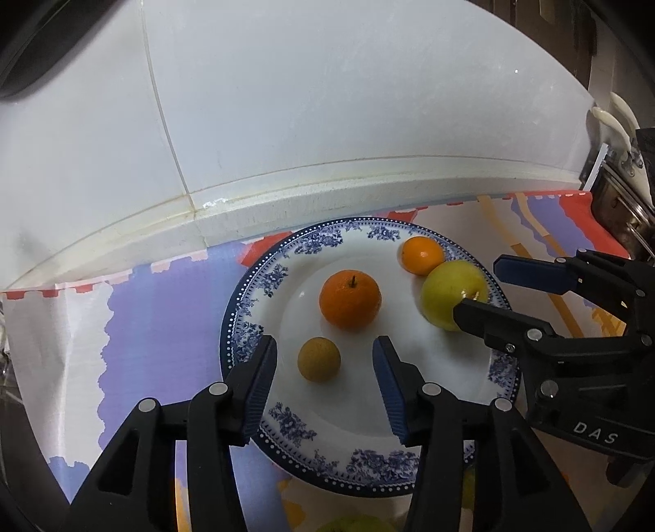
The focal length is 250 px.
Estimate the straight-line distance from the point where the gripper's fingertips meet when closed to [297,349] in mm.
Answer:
40

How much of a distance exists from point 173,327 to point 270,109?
0.19m

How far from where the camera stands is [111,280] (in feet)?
0.63

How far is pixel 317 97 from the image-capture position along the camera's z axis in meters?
0.16

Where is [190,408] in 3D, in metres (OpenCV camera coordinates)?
(-0.043, 0.042, 0.065)

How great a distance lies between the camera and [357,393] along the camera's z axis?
5.69 inches

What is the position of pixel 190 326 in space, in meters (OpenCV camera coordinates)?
(-0.105, 0.038, 0.175)

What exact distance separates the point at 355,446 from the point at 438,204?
0.25m

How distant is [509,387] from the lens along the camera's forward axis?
0.416 feet

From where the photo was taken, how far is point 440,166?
0.23 metres

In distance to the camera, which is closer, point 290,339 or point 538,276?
point 538,276

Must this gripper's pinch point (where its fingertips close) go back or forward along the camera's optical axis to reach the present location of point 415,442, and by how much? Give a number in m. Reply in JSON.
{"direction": "back", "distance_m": 0.065}

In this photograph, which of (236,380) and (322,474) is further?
(322,474)

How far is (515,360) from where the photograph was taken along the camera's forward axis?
5.44 inches

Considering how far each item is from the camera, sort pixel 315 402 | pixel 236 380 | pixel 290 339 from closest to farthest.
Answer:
1. pixel 236 380
2. pixel 315 402
3. pixel 290 339

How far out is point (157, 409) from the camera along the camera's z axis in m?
0.06

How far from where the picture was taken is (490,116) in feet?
0.63

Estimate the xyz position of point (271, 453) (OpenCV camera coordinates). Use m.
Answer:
(-0.029, 0.097, 0.111)

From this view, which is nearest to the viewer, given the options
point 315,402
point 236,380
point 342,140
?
point 236,380

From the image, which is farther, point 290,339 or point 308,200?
point 308,200

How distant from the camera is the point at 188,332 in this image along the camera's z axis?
0.564ft

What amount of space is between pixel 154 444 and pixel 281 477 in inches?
3.82

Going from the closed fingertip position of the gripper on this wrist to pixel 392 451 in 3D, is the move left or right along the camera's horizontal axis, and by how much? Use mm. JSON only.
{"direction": "right", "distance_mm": 39}

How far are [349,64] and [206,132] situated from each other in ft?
0.40

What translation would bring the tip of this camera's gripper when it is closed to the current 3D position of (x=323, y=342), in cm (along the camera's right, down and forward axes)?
(-0.1, 0.4, 1.6)

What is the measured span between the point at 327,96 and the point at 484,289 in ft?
0.59

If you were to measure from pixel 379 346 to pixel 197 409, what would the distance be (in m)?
0.08
